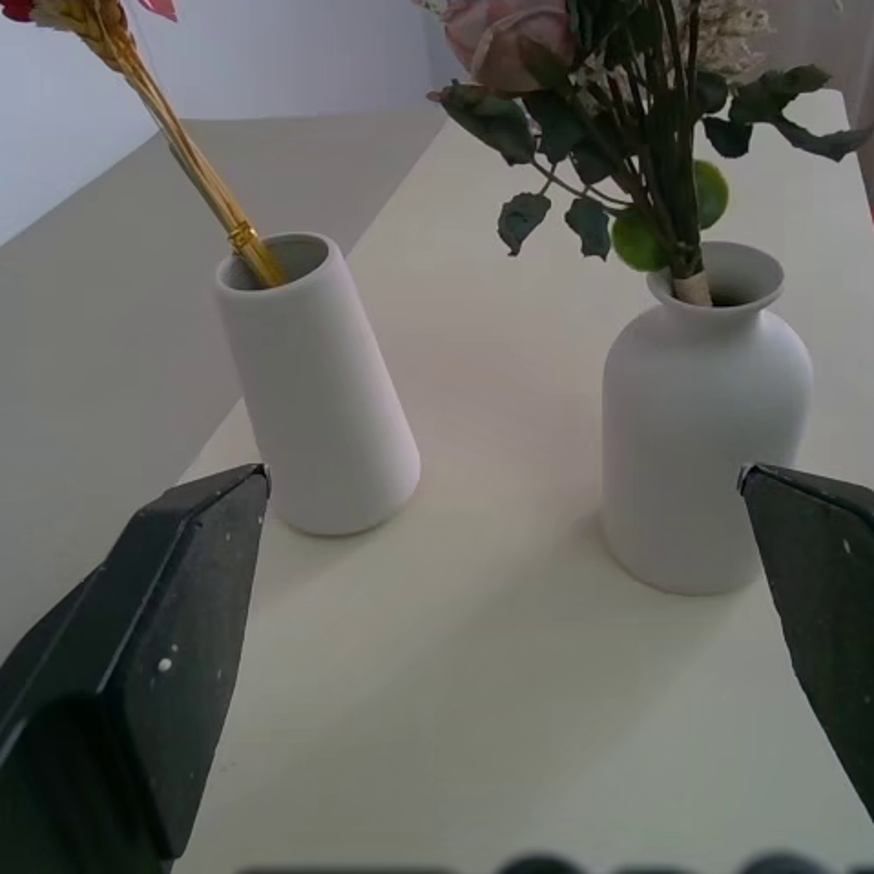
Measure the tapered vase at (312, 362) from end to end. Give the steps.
Physical span ~ 15.2 cm
Edges: (277, 234), (360, 531)
Span in pixels = sqrt((360 - 277)**2 + (531 - 234)**2) = 308 px
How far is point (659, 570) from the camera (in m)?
0.307
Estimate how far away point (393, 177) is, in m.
0.692
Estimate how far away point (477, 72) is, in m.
0.210
